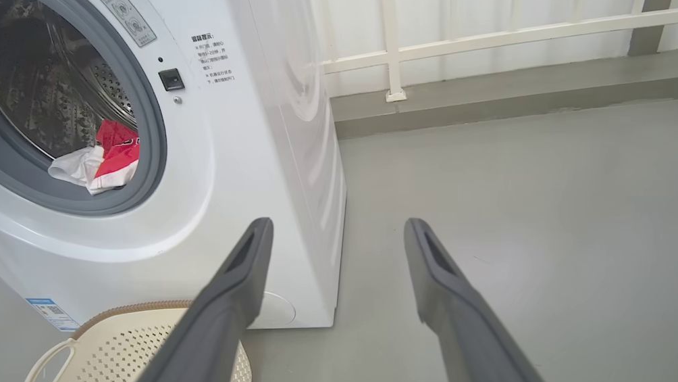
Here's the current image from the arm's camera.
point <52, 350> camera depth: 48 cm.
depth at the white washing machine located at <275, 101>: 40 cm.
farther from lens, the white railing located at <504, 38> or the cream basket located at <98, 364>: The white railing.
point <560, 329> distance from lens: 54 cm.
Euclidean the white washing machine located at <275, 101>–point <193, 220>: 21 cm.
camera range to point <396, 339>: 58 cm.
